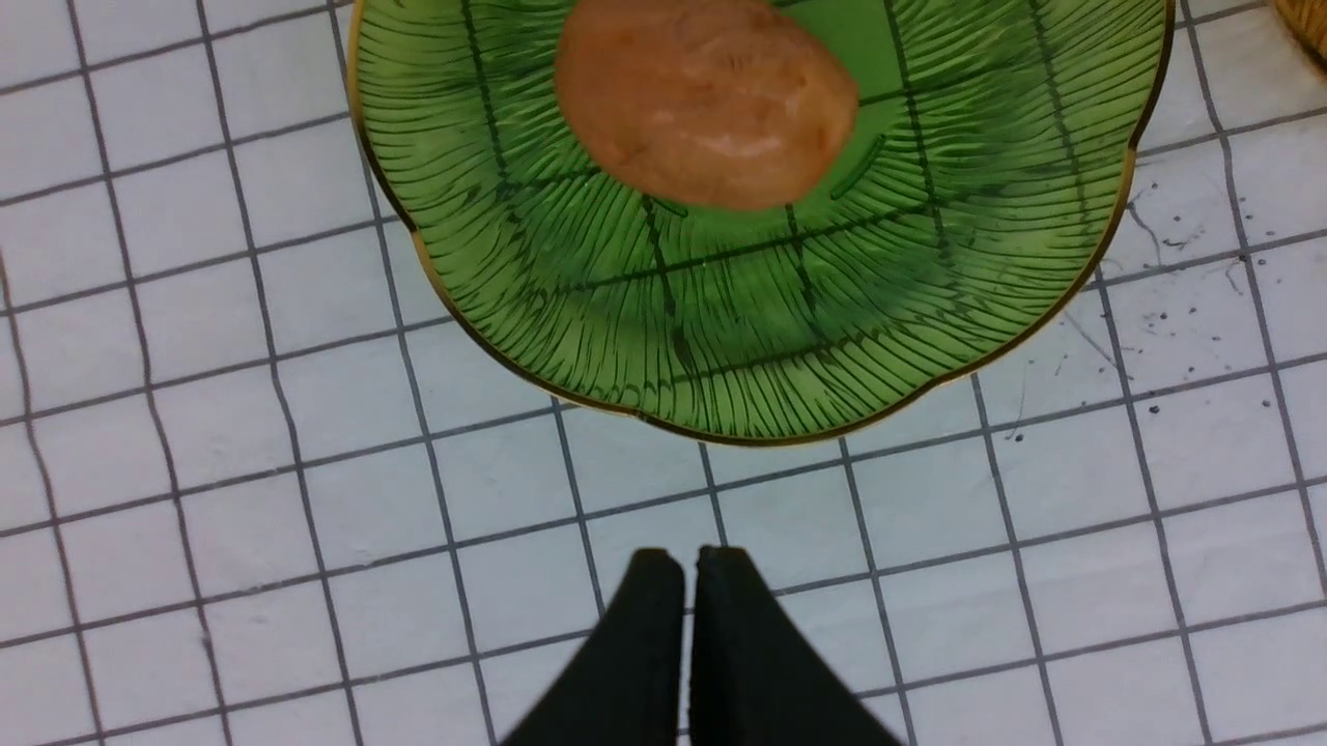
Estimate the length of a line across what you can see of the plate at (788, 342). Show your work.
Actual size ≈ 21.8 cm
Edges: (405, 222), (1118, 222)
Apparent size = 1118 − 405 = 713 px
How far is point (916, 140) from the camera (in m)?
0.320
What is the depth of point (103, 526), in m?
0.345
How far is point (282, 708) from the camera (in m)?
0.340
